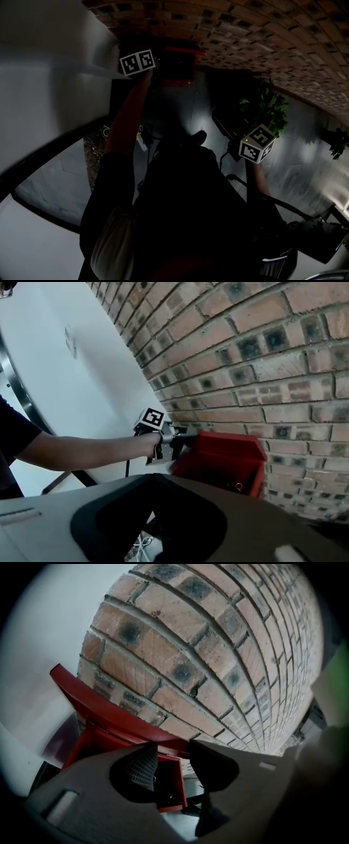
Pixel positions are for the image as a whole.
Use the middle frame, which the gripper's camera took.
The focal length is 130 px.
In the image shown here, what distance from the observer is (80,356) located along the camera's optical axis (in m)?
0.45

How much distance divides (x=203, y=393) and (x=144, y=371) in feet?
0.96

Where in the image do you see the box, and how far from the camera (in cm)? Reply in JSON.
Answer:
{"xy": [224, 462], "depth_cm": 53.1}

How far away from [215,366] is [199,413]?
0.20m

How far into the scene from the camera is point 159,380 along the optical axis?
514 mm

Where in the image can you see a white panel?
(68, 341)

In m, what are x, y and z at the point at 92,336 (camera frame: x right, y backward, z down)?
(-0.362, -0.436, -0.388)

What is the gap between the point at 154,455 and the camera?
34.7cm

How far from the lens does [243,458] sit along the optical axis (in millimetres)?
456

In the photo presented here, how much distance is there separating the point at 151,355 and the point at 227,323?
0.30 metres

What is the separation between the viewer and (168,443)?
0.36 metres

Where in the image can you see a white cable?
(139,553)

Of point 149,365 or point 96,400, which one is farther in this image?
point 96,400

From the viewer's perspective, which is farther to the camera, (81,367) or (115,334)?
(81,367)

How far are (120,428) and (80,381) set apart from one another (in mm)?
337

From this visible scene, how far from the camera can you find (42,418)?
0.42 metres

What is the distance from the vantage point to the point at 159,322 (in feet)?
1.07

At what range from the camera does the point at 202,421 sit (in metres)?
0.51

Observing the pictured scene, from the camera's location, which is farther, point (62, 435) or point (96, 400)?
point (96, 400)

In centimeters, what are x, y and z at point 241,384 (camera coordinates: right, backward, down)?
(17.7, -31.8, -9.6)
